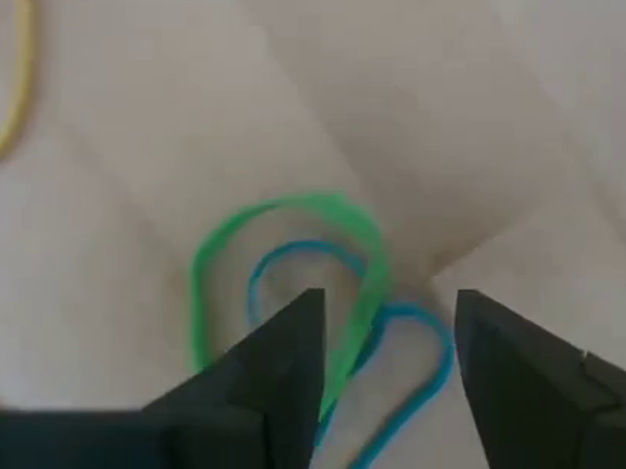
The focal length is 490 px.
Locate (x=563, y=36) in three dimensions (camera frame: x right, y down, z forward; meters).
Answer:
(0.058, -0.046, 0.110)

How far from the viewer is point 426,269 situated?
12.0 cm

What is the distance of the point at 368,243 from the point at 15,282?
8.7 cm

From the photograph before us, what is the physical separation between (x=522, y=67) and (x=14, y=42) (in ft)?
0.38

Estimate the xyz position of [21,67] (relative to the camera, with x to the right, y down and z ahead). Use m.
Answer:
(-0.066, -0.038, 0.116)

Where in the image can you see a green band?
(302, 202)

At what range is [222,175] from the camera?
0.388ft

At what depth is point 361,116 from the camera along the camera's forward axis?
0.376ft

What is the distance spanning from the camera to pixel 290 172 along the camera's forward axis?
11.7 cm

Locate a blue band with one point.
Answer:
(429, 343)

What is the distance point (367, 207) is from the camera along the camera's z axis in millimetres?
118

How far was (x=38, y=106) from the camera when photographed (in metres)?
0.12

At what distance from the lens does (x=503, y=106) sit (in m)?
0.11

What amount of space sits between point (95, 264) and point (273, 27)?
0.233 ft

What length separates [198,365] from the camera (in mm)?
127

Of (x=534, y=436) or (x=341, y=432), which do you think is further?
(x=341, y=432)

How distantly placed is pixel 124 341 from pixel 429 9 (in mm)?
109

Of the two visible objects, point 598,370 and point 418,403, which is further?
point 418,403

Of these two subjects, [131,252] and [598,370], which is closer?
[598,370]
